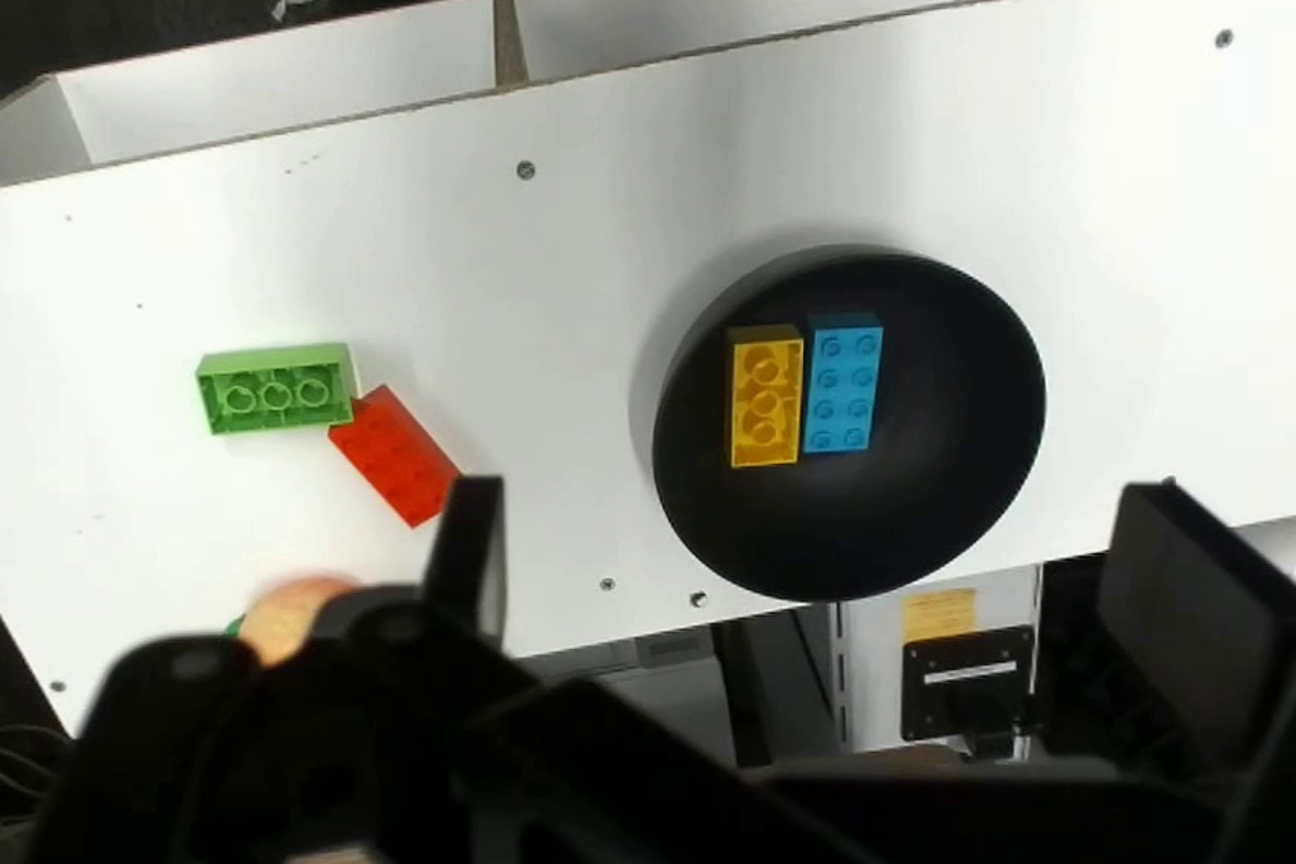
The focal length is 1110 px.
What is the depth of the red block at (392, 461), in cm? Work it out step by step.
Real size: about 3.6 cm
Edge pixels: (369, 482), (426, 431)
Size in the image = sqrt((426 - 369)^2 + (482 - 431)^2) = 76 px
Depth = focal length * real size / size in the image = 1110 * 3.6 / 76 = 52.6 cm
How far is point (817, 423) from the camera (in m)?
0.531
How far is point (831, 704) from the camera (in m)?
1.252
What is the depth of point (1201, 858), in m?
0.079
